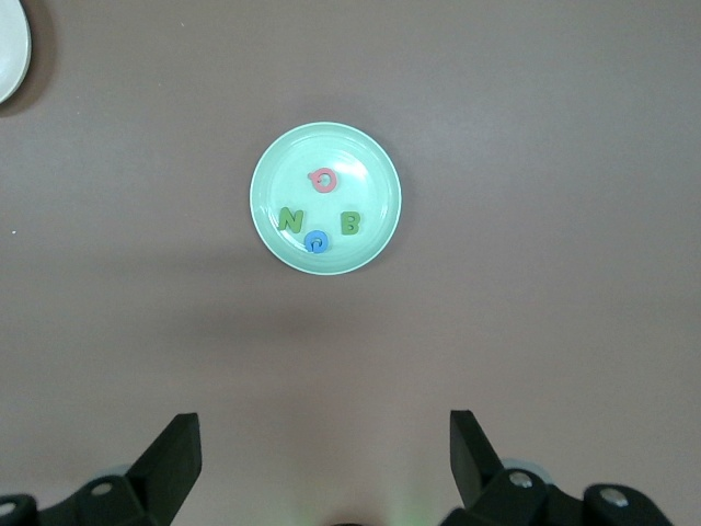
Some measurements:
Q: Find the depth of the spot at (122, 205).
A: The depth is 23.1 inches.
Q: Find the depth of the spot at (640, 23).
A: The depth is 20.8 inches.
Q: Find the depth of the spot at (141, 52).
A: The depth is 21.7 inches.
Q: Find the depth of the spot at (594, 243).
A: The depth is 22.8 inches.
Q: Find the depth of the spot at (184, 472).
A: The depth is 5.3 inches.
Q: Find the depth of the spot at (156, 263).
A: The depth is 23.7 inches.
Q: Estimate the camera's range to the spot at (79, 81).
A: It's 22.0 inches away.
